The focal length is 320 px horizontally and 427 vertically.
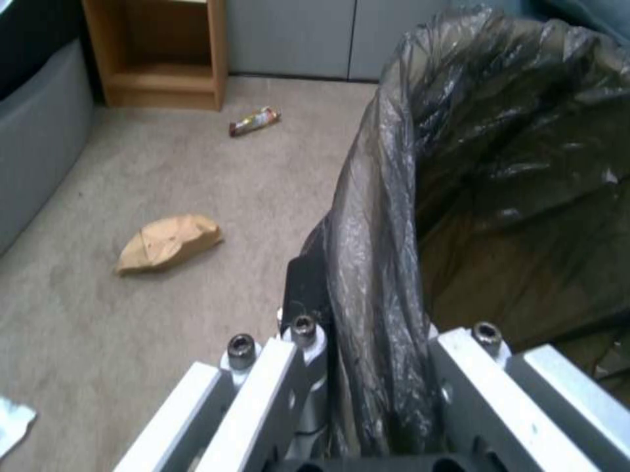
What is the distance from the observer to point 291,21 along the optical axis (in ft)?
4.27

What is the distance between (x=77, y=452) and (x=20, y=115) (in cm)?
54.3

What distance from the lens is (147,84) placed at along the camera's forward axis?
43.24 inches

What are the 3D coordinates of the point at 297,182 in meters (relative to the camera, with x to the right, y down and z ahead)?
(-0.048, -0.126, 0.908)

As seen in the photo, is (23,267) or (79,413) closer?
(79,413)

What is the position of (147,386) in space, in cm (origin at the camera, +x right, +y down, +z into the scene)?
(-26.6, 17.2, 51.1)

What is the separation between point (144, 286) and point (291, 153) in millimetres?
532

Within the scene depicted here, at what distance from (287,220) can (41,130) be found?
1.888 ft

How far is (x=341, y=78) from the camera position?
144.0 centimetres

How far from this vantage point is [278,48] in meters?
1.35

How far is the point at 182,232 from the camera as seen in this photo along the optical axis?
26.36 inches

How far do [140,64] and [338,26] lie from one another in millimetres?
777

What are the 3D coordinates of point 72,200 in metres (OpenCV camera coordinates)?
(-0.574, -0.074, 0.757)

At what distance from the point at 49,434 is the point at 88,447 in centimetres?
6.2

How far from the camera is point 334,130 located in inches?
44.51

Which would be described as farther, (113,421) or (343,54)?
(343,54)

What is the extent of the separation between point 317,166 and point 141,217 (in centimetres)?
48.8

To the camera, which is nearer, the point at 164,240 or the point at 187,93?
the point at 164,240

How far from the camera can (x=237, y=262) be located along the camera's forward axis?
693 millimetres

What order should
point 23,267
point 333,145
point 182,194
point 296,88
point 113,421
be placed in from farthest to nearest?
1. point 296,88
2. point 333,145
3. point 182,194
4. point 23,267
5. point 113,421

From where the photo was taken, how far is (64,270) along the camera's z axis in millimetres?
639

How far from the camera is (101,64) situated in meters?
1.03

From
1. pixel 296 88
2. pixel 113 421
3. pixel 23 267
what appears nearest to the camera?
pixel 113 421
